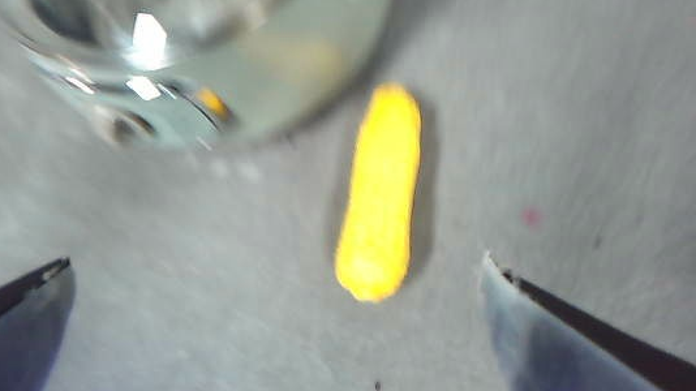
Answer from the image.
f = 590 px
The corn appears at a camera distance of thirty-five centimetres.
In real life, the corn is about fourteen centimetres long.
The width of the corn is four centimetres.
